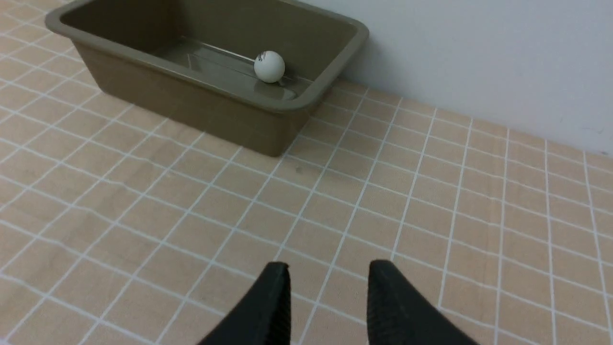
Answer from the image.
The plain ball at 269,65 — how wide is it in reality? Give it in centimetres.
3.9 centimetres
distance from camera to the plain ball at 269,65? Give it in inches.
21.7 inches
